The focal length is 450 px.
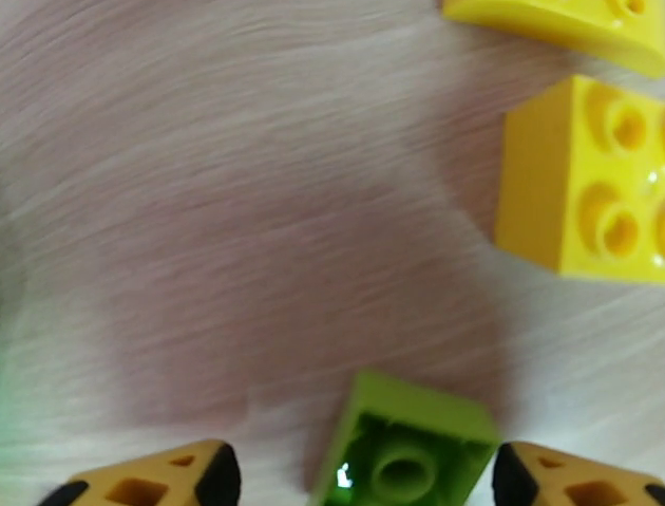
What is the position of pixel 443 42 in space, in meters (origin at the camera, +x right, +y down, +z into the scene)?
(0.025, -0.049, 0.093)

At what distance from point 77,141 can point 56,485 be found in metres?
0.123

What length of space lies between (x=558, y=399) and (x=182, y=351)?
0.328ft

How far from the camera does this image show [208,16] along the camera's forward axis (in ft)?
0.314

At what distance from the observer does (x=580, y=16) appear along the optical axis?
72 mm

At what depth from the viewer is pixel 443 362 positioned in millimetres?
103

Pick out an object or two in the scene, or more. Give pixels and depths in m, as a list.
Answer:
- upturned light green brick [400,461]: 0.089 m
- yellow square brick [603,180]: 0.058 m

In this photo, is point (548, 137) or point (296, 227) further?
point (296, 227)

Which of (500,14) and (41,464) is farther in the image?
(41,464)

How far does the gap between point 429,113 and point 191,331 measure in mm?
77

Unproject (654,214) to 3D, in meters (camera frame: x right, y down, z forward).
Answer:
(0.052, -0.006, 0.058)

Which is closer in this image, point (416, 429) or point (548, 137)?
point (548, 137)

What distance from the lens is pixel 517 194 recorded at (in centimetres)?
8.5

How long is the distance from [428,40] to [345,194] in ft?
0.136

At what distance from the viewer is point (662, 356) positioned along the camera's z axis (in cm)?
9.9

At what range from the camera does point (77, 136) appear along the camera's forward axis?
0.336 feet

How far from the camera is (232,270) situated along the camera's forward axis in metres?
0.104

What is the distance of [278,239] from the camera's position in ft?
0.334
